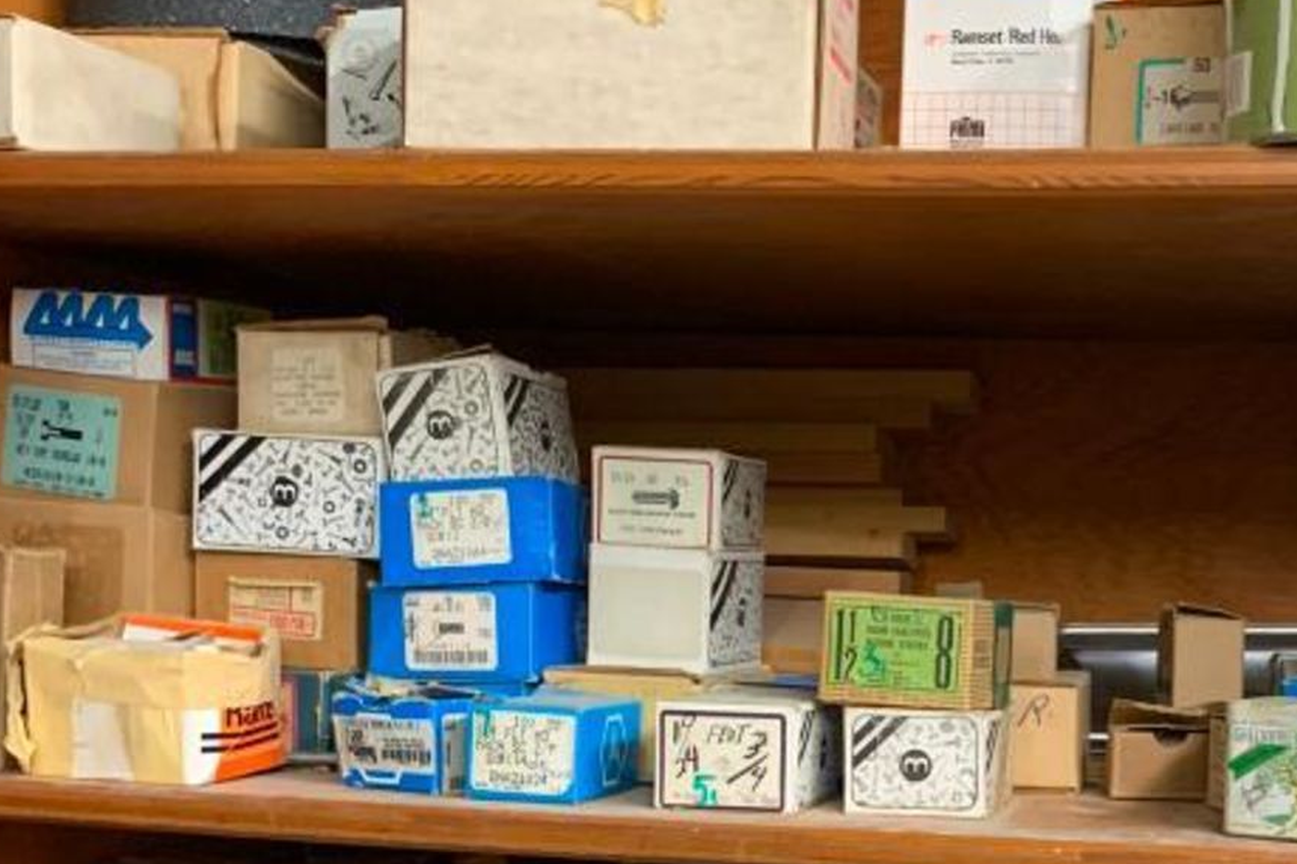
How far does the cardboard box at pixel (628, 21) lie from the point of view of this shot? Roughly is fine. 41 in.
